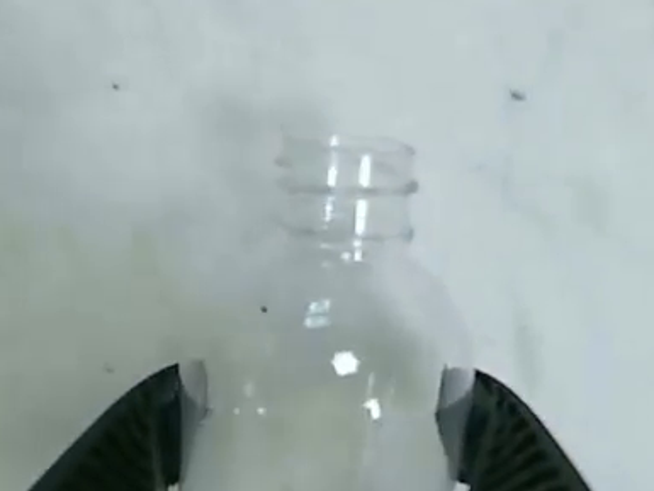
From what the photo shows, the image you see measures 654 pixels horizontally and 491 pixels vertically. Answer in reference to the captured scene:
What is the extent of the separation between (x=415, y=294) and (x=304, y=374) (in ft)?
0.07

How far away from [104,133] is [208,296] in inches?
1.24

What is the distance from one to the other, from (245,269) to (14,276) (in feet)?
0.13

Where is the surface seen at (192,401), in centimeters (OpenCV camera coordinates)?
(-2.2, 2.6, 12.5)

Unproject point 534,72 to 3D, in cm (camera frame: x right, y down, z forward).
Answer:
(3.3, -2.7, 12.4)

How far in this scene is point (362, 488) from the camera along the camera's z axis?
13.1cm

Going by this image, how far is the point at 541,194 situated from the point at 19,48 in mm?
87

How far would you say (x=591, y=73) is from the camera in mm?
124

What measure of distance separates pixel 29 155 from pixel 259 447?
6.2 centimetres

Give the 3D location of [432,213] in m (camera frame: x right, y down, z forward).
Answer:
(0.017, -0.005, 0.128)

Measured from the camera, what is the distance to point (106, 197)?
5.04 inches

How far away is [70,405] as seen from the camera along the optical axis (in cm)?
13.7

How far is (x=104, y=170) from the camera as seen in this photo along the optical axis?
0.417 ft

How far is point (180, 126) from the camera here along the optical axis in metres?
0.12

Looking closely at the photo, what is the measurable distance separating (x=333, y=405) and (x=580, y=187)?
54 millimetres

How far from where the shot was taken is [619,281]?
0.13 meters

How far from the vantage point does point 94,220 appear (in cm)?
12.9

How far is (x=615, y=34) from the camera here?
0.12 meters
